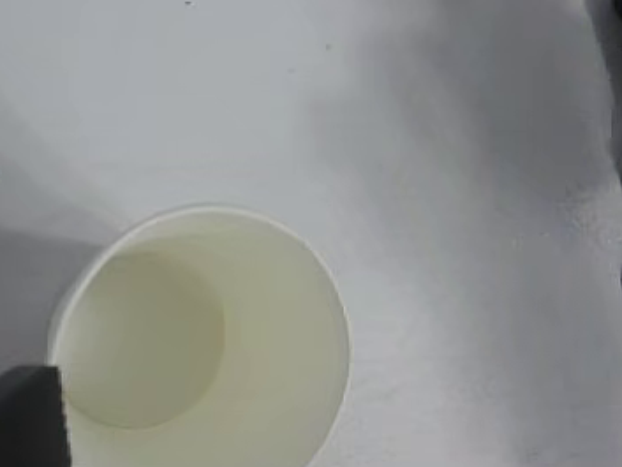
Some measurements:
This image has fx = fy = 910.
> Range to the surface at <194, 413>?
28.8 centimetres
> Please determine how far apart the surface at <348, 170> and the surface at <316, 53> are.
4.2 centimetres
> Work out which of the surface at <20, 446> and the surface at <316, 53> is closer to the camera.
the surface at <20, 446>
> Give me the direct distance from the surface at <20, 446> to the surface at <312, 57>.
22.3 centimetres
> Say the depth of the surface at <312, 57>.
31.4 centimetres
